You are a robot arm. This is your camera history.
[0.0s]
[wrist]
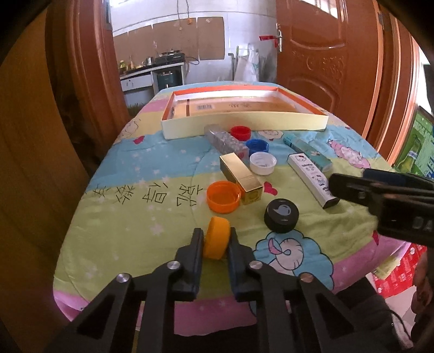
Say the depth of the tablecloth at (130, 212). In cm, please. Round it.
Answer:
15
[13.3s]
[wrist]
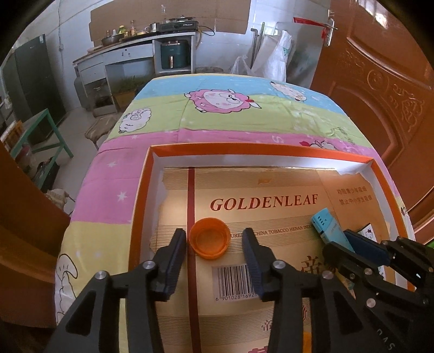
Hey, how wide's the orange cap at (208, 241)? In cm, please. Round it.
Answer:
3
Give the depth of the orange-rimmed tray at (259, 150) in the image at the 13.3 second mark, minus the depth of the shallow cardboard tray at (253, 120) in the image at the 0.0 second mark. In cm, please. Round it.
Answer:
-9
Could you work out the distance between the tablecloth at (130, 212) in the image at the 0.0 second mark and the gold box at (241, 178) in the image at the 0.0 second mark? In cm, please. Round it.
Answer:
11
